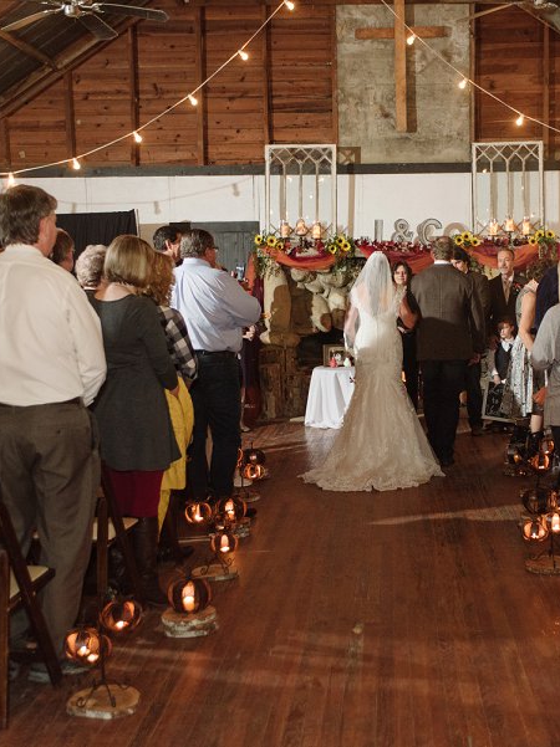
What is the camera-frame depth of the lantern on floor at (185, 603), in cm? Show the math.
Edge pixels: (190, 575), (190, 638)
Actual span parallel to the image plane ~ 23.4 cm
Span in pixels = 638 - 575 = 63 px
Focal length ~ 970 px
Distance from the camera = focal length * actual span / span in pixels = 970 * 23.4 / 63 = 360.3 cm
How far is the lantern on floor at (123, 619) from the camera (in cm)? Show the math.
Edge pixels: (99, 616), (142, 616)
Actual span parallel to the image plane ~ 13.7 cm
Span in pixels = 142 - 99 = 43 px
Distance from the camera = focal length * actual span / span in pixels = 970 * 13.7 / 43 = 309.0 cm
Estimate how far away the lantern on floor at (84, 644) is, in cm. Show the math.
Edge pixels: (63, 646), (112, 646)
Actual span parallel to the image plane ~ 14.6 cm
Span in pixels = 112 - 63 = 49 px
Distance from the camera = focal length * actual span / span in pixels = 970 * 14.6 / 49 = 289.0 cm
